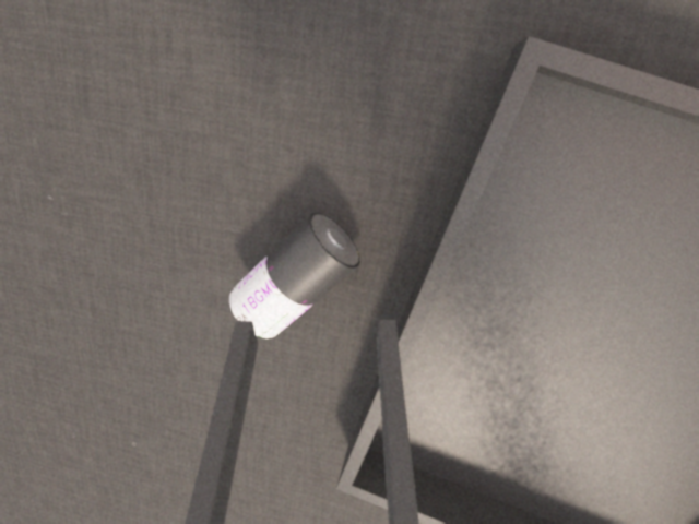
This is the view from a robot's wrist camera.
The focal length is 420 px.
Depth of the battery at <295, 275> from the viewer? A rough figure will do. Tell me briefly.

Depth: 0.19 m.

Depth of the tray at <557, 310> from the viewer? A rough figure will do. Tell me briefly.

Depth: 0.20 m.

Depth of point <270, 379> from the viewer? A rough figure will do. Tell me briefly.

Depth: 0.26 m.

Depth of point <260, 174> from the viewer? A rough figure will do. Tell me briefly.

Depth: 0.21 m.

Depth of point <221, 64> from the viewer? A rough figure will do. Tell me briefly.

Depth: 0.19 m.

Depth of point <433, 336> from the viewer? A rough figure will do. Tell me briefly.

Depth: 0.22 m.

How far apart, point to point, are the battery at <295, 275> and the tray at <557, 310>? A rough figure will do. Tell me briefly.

Roughly 0.13 m in a straight line.

